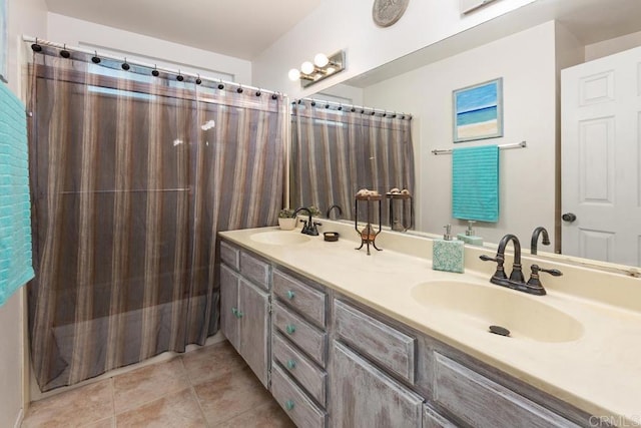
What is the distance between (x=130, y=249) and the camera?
6.24ft

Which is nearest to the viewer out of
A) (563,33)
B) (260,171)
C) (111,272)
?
(563,33)

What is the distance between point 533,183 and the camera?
1126 millimetres

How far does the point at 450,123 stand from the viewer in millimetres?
1383

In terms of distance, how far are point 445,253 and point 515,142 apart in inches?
19.7

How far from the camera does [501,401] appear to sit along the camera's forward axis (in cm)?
62

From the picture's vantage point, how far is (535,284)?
99 centimetres

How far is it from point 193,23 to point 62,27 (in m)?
0.92

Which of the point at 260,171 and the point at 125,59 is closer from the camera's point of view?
the point at 125,59

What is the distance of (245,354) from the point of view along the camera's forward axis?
1780 millimetres

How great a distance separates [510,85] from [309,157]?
1419mm

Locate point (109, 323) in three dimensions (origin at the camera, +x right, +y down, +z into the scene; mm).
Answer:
(-1293, 669, 1858)

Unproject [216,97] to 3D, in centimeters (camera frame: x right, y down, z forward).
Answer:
(-72, -81, 211)

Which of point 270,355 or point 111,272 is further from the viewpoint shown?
point 111,272

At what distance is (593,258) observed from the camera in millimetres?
996

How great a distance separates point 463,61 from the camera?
4.38 feet

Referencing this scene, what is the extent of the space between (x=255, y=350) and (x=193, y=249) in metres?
0.83

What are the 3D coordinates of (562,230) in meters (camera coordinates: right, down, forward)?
(0.85, 0.06, 1.06)

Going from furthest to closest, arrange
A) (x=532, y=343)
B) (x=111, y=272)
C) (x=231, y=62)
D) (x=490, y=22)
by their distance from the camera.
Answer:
(x=231, y=62), (x=111, y=272), (x=490, y=22), (x=532, y=343)

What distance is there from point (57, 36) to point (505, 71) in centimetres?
290

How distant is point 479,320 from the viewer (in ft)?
3.42

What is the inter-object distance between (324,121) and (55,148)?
1.60 m

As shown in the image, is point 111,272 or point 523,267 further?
point 111,272
